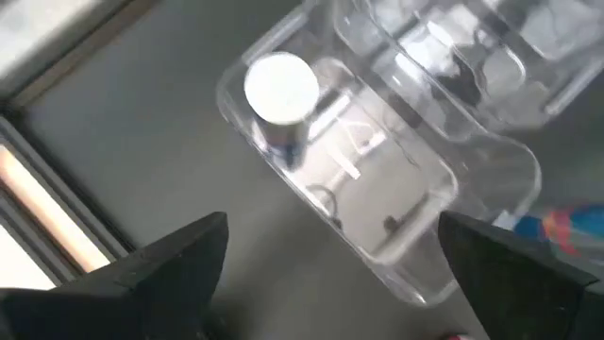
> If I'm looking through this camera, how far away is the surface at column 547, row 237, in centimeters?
28.6 cm
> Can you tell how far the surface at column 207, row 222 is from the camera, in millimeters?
96 mm
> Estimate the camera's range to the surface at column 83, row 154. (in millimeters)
351 mm
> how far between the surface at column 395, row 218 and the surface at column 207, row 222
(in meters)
0.288 m
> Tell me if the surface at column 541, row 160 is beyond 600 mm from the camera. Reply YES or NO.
NO
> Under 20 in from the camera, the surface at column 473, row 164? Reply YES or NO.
YES
